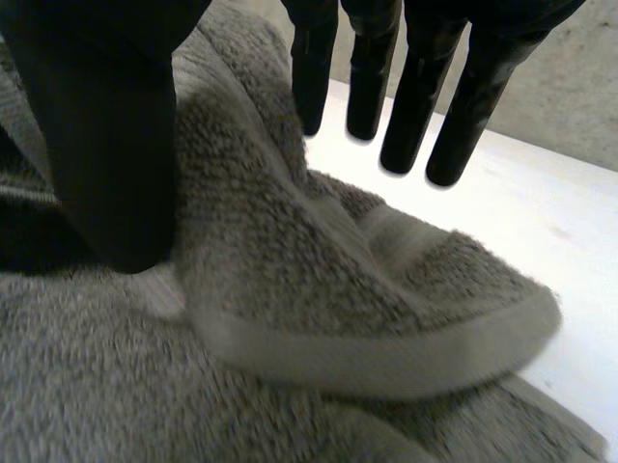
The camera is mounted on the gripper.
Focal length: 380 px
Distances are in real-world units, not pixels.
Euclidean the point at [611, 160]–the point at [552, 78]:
5.6 in
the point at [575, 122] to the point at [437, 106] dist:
7.8 in
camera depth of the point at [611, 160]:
20.7 in
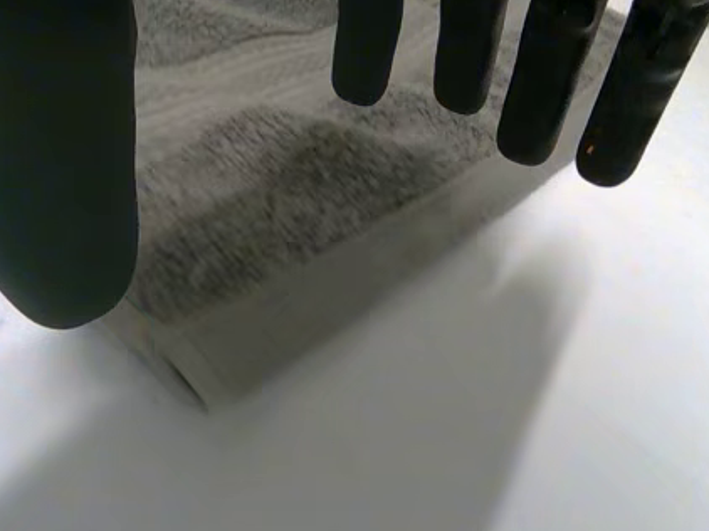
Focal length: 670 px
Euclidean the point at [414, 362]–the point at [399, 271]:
1.8 in
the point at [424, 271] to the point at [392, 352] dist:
1.8 in
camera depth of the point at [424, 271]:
11.6 in
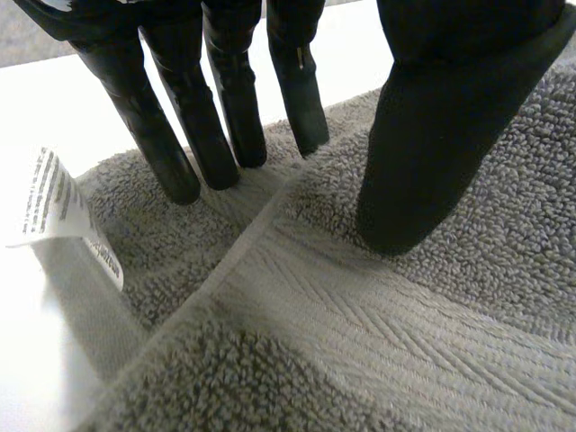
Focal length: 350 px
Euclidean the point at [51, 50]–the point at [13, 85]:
5.5 in
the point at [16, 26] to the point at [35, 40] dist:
0.9 in
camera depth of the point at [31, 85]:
16.4 in
